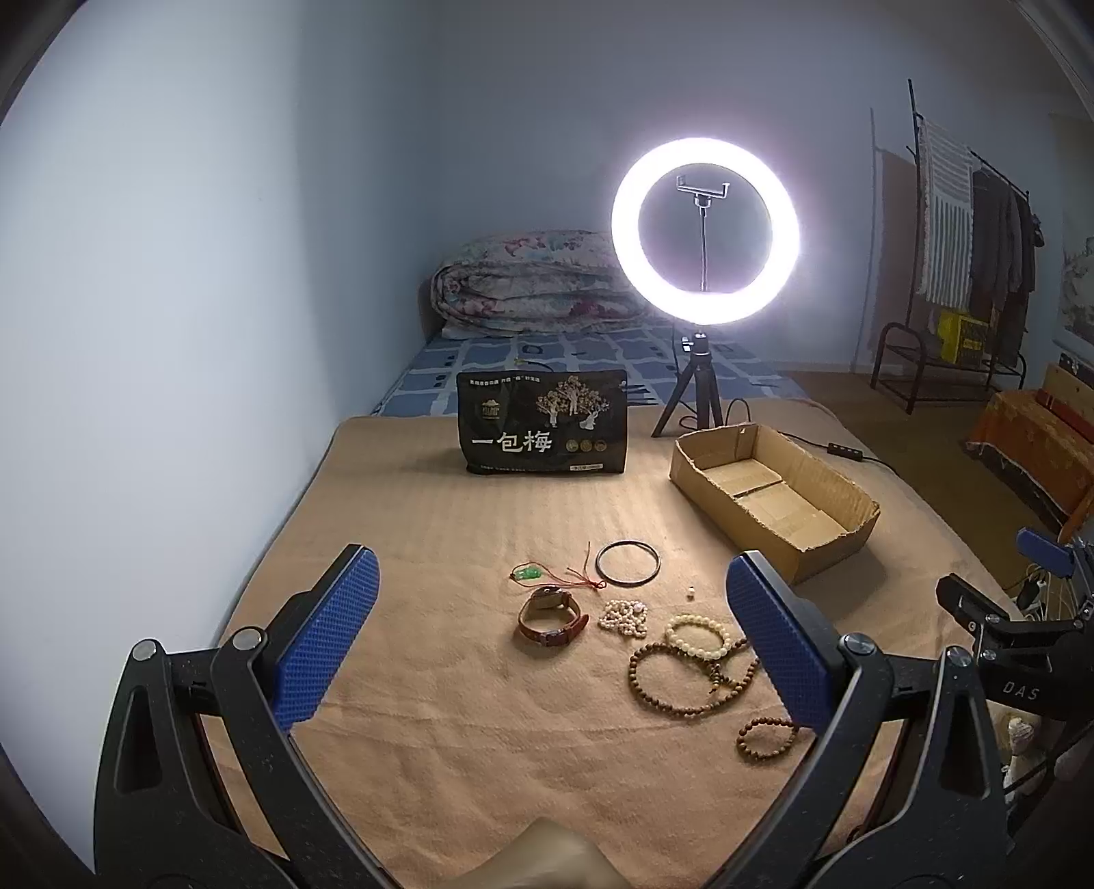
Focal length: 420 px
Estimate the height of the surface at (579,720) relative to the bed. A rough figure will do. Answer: 0 cm
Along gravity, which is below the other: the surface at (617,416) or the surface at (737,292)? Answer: the surface at (617,416)
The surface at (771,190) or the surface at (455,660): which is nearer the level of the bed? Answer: the surface at (455,660)
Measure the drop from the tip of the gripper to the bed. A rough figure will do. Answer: 24 cm
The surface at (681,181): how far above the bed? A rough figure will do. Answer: 40 cm
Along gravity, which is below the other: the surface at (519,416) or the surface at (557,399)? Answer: the surface at (519,416)
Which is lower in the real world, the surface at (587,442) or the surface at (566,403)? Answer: the surface at (587,442)
